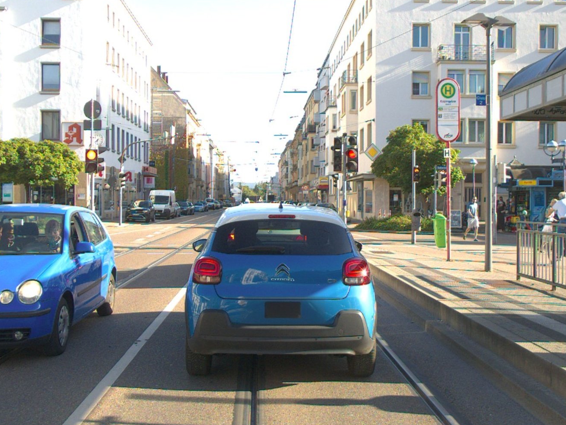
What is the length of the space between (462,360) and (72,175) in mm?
36101

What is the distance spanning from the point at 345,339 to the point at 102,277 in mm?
4016

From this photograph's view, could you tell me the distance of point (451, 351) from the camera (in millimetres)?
7265

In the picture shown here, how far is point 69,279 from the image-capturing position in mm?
7139

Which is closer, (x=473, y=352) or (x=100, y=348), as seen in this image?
(x=473, y=352)

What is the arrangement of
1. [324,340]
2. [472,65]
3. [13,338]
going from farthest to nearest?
[472,65] > [13,338] > [324,340]

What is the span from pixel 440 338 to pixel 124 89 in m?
56.3

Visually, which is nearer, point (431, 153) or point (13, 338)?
point (13, 338)

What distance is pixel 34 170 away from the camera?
122 ft

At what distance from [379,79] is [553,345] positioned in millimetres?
43978

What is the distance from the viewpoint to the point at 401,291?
10978 millimetres

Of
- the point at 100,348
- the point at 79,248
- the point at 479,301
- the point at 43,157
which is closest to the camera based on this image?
the point at 100,348

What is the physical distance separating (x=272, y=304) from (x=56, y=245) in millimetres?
3211

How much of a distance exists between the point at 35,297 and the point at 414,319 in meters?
4.78

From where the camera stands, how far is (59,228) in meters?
8.52

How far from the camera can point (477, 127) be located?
48179 millimetres

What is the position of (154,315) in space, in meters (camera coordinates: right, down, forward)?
(-1.72, 1.32, 9.33)

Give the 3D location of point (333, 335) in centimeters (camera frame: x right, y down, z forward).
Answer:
(41, 95, 565)

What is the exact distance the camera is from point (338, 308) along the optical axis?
5.74 metres

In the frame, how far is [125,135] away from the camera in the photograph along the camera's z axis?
6160 centimetres

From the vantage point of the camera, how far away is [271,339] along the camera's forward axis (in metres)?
5.73

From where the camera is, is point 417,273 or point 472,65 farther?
point 472,65

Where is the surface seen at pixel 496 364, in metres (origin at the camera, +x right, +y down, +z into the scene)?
(1.86, 1.26, 6.08)
